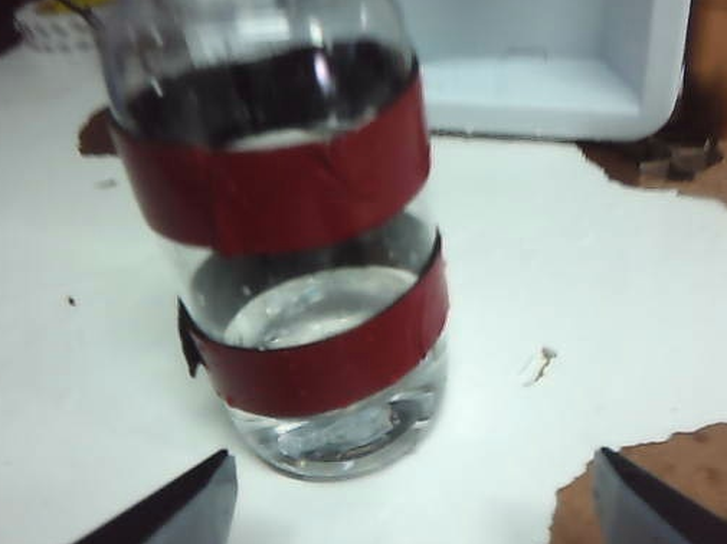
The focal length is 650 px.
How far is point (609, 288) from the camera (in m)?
0.229
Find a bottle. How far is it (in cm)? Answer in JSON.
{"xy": [269, 133], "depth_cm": 11.3}
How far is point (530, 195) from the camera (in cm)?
28.3
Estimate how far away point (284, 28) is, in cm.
11.4
